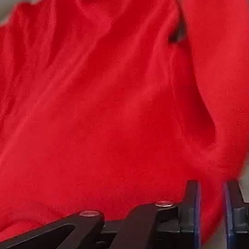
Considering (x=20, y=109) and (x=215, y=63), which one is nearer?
(x=215, y=63)

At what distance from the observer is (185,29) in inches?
11.67

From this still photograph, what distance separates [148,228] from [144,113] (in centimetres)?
17.6

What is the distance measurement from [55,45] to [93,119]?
8.13 inches

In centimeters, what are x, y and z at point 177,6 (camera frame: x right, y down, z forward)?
(4.9, -11.5, 32.3)

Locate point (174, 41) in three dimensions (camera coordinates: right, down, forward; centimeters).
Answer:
(4.2, -7.2, 29.1)

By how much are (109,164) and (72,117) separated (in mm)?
79

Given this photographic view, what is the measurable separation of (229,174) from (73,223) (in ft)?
0.39

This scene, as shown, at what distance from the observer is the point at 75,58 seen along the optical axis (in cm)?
37.5

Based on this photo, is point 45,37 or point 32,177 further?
point 45,37

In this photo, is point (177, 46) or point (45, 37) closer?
point (177, 46)

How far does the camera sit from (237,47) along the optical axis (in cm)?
22.2

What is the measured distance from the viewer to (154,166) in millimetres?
230

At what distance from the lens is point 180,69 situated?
0.26 meters

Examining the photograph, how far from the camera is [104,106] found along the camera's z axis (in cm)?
29.3

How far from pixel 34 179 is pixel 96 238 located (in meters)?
0.22

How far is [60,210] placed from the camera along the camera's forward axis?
10.08 inches

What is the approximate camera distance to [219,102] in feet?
0.66

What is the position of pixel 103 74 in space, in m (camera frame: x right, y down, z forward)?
(-0.021, -0.047, 0.326)

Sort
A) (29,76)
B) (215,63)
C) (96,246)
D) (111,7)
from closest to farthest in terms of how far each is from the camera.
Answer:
(96,246), (215,63), (111,7), (29,76)

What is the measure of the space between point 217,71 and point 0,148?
10.62 inches

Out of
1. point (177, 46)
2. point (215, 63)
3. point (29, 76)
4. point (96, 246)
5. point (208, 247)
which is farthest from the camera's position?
point (29, 76)

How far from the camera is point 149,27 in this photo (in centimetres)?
32.6
